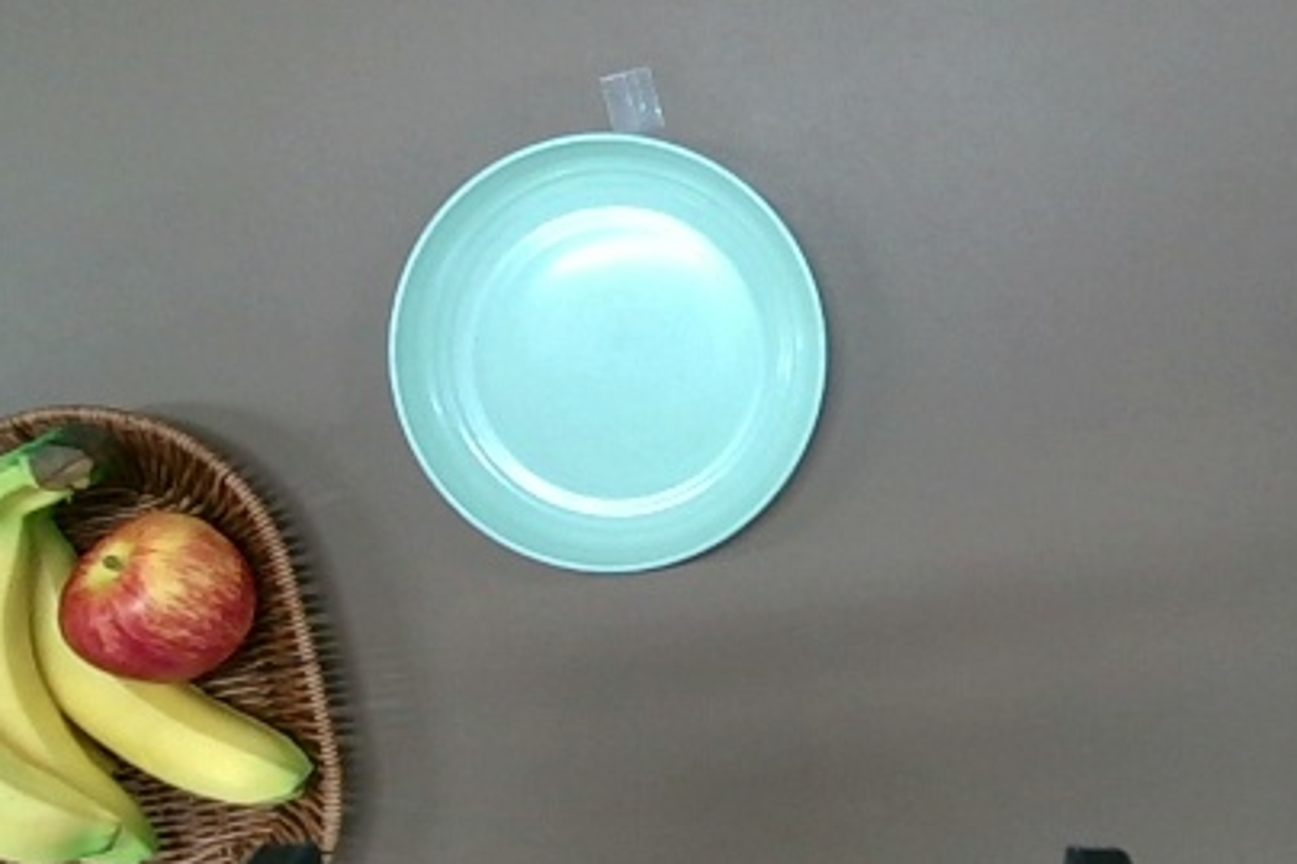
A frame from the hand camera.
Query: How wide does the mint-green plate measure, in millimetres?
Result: Approximately 198 mm.
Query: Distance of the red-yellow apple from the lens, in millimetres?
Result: 527 mm, roughly.
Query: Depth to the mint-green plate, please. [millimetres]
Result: Its depth is about 579 mm.
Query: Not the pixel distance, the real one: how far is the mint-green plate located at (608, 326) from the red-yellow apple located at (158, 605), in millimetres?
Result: About 228 mm, straight-line.
